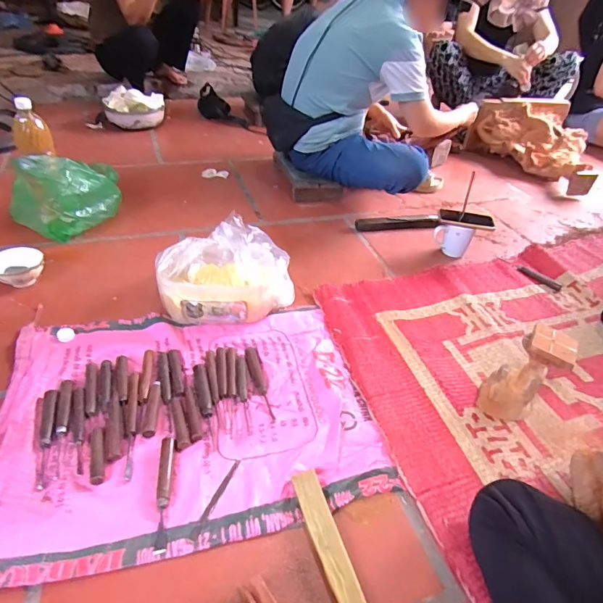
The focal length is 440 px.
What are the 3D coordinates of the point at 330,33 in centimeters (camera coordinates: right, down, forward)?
(8.4, -78.7, 129.7)

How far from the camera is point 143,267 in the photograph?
3.791 feet

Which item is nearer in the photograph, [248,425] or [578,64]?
[248,425]

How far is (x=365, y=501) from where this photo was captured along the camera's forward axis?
2.182 ft

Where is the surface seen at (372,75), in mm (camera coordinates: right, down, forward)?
(210, -664, 1297)

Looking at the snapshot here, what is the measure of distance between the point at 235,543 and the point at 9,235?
106.6 centimetres

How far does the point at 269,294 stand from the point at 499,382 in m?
0.493

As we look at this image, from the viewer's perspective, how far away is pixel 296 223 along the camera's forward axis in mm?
1341

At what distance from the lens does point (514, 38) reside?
2.009 m

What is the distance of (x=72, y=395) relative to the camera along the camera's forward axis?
76.5 centimetres

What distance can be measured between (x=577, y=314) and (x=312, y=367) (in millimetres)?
698

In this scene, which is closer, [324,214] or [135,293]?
[135,293]

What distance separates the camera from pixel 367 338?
941 millimetres

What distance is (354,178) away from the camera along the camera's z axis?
1.355m

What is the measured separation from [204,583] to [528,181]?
70.07 inches

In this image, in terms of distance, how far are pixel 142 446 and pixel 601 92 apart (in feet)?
7.995

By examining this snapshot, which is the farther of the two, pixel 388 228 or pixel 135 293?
pixel 388 228

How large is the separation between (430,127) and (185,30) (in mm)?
1431

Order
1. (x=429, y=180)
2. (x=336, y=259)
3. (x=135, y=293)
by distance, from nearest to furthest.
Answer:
1. (x=135, y=293)
2. (x=336, y=259)
3. (x=429, y=180)

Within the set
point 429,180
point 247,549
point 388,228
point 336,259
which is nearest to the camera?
point 247,549

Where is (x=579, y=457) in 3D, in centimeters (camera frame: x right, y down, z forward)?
(44.7, 25.1, 70.9)

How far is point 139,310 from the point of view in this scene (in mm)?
971

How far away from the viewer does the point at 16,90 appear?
82.57 inches
